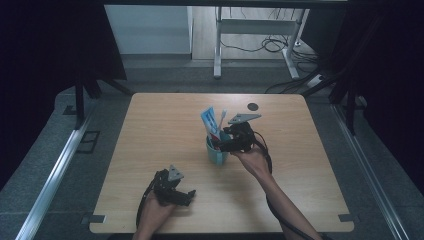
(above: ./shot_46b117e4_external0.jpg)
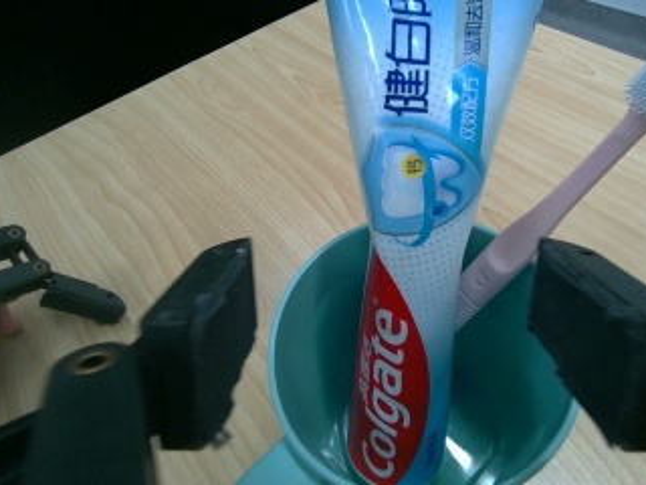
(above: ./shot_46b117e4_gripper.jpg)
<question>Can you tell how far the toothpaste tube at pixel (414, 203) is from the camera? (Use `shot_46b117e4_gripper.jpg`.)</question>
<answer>10.2 centimetres</answer>
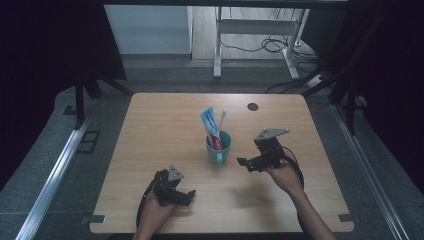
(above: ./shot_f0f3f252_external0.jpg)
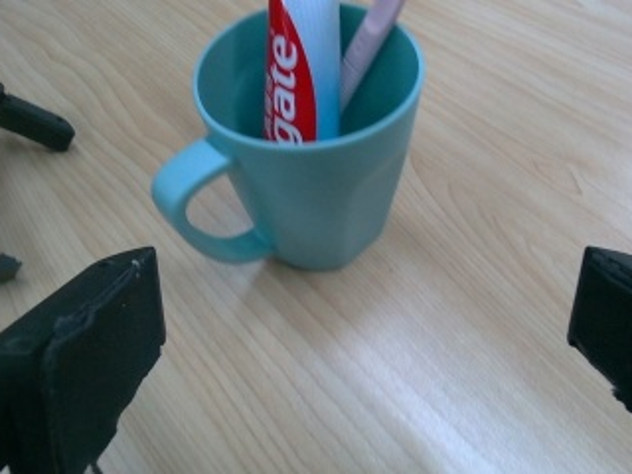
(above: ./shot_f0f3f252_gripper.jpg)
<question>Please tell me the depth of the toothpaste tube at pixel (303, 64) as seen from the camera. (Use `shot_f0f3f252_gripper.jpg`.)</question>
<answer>15.6 centimetres</answer>
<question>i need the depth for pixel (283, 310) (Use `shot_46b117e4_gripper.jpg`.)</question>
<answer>13.4 centimetres</answer>
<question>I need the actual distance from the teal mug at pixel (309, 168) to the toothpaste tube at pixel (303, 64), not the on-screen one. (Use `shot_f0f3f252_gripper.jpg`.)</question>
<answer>4.1 centimetres</answer>
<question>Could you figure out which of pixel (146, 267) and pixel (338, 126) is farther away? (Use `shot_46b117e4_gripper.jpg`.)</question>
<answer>Pixel (338, 126)</answer>
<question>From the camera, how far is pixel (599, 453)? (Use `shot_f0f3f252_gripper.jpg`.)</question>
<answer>17.4 centimetres</answer>
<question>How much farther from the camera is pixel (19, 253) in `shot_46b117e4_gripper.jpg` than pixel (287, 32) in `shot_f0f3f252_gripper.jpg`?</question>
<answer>9.8 centimetres</answer>
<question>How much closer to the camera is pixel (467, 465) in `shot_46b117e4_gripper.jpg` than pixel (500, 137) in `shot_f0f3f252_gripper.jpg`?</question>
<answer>8.8 centimetres</answer>
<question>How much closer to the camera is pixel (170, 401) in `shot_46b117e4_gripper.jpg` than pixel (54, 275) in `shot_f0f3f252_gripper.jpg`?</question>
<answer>16.8 centimetres</answer>
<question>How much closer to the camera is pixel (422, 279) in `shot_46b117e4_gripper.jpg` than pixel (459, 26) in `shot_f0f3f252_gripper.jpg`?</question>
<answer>22.6 centimetres</answer>
